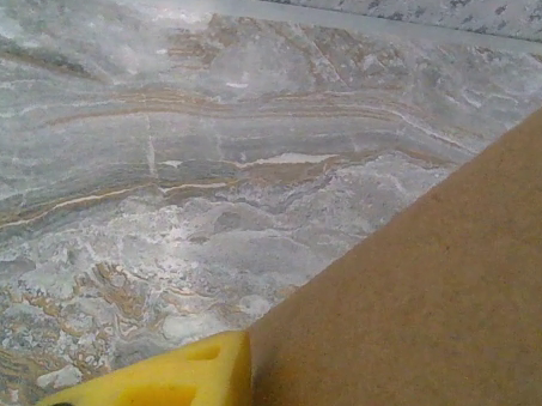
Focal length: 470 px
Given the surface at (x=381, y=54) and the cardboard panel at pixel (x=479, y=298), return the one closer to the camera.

the cardboard panel at pixel (x=479, y=298)

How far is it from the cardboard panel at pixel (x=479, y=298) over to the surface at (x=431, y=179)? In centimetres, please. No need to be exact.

Somewhere around 30 cm.

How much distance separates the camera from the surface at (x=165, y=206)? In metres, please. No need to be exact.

That's 0.25 m.

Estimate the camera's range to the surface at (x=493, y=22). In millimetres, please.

Estimated at 454 mm.

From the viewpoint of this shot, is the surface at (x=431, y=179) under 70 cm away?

Yes

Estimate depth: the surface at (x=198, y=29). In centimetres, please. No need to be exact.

Depth: 30 cm.

